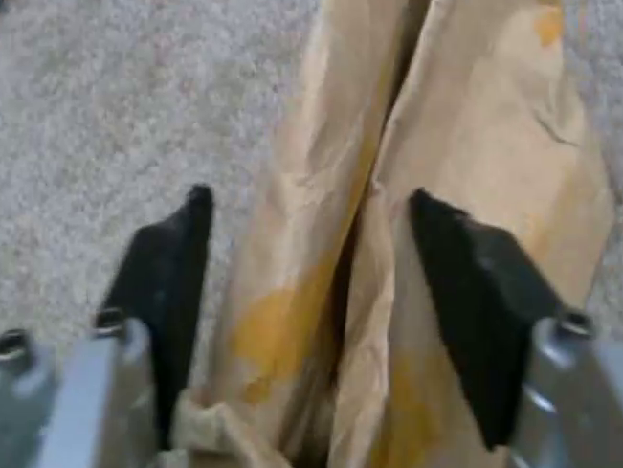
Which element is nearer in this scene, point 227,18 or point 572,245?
point 572,245

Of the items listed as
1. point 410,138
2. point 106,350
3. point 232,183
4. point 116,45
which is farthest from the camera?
point 116,45

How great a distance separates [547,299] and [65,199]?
0.16 metres

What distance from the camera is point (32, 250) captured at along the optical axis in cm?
15.9

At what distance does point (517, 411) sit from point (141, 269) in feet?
0.24

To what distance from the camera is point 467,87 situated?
13.7 centimetres

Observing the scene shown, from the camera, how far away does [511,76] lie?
0.467ft

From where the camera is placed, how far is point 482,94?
139 mm

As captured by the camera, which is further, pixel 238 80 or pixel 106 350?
pixel 238 80

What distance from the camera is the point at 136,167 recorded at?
0.17 metres

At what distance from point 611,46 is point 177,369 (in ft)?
0.53

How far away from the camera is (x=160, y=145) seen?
6.65 inches

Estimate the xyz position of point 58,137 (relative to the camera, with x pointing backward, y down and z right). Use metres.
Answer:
(-0.177, -0.029, -0.101)

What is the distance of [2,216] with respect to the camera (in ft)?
0.54

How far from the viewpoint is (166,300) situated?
0.08 m

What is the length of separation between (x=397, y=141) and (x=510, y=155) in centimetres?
3.7

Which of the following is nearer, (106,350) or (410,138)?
(106,350)

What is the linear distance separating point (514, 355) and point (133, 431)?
0.215 ft

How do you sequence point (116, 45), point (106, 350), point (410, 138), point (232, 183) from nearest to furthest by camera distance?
point (106, 350), point (410, 138), point (232, 183), point (116, 45)

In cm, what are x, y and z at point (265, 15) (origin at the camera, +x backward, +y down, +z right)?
(-18.7, -6.7, -1.9)

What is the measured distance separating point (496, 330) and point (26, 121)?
18.4cm

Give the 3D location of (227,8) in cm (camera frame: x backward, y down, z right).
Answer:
(-19.2, -7.1, -3.5)

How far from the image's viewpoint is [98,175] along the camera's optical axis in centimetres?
16.7
